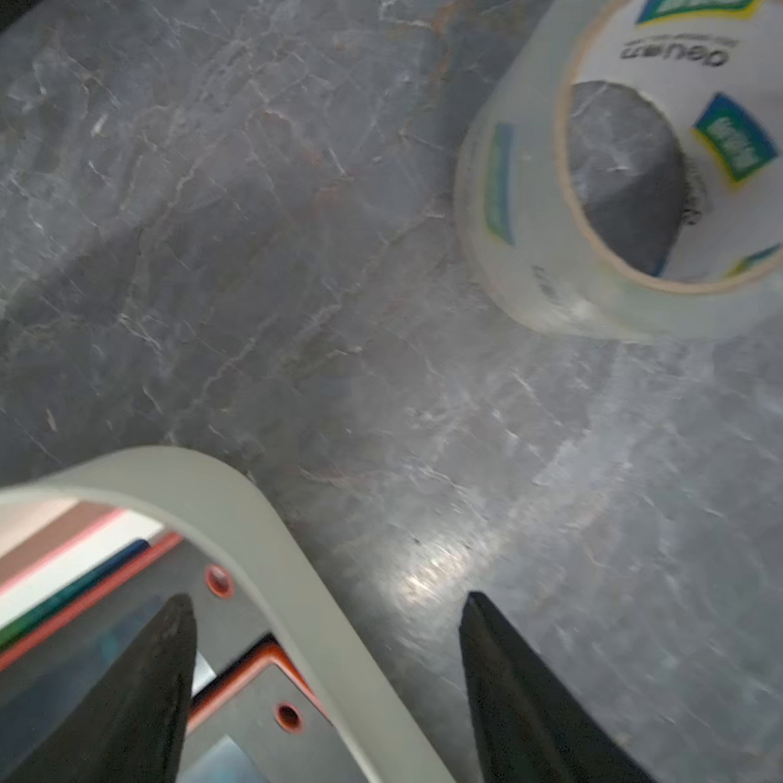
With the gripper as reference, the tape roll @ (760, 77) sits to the right.
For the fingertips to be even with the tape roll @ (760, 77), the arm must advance 9 centimeters.
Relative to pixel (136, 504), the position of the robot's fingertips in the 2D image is lower.
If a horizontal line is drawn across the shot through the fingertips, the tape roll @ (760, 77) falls above it.
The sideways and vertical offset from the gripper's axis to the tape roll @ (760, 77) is 13 centimeters right and 11 centimeters up.
